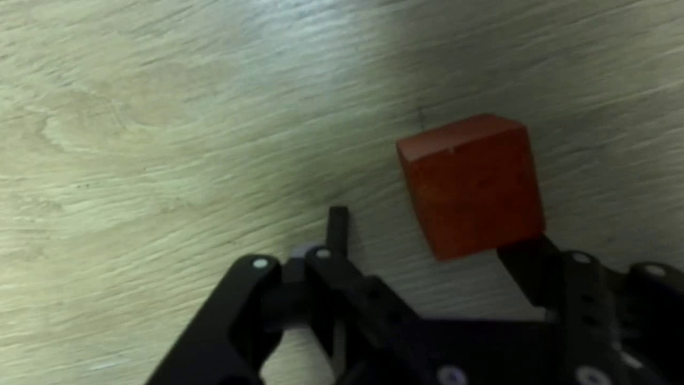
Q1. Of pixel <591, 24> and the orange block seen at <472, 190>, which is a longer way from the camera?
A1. Pixel <591, 24>

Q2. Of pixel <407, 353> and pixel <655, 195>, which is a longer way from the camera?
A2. Pixel <655, 195>

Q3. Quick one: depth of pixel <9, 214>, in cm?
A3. 18.0 cm

